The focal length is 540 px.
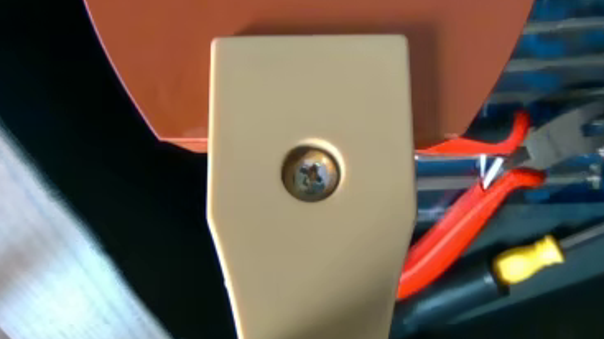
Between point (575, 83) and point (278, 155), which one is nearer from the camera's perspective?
point (278, 155)

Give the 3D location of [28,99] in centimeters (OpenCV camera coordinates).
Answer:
(-8.3, -2.1, 16.5)

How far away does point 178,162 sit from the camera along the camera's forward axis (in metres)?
0.201

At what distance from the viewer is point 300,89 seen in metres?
0.079

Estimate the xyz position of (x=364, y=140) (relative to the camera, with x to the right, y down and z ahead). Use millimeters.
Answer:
(9, -4, 79)

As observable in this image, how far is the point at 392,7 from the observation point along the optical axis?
3.31 inches

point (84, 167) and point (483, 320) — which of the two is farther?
point (483, 320)

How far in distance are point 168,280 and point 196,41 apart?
11.4cm

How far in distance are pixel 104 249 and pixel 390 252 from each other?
11.5 cm

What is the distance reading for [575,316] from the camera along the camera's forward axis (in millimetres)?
187

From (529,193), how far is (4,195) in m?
0.258

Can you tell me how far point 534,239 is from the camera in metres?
0.200

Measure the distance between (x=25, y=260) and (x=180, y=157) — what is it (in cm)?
15.9

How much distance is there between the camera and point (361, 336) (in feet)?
0.254

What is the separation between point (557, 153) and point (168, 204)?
0.426 ft

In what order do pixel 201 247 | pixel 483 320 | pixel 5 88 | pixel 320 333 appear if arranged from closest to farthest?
1. pixel 320 333
2. pixel 5 88
3. pixel 201 247
4. pixel 483 320

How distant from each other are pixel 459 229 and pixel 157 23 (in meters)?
0.124

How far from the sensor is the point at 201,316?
18.4cm

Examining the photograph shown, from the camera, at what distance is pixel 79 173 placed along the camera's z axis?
0.168 metres

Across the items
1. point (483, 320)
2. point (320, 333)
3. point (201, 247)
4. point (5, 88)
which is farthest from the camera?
point (483, 320)

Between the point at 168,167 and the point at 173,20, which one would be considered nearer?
the point at 173,20

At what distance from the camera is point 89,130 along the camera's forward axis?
176 mm

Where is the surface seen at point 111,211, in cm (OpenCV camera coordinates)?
(-6.1, 1.4, 17.1)
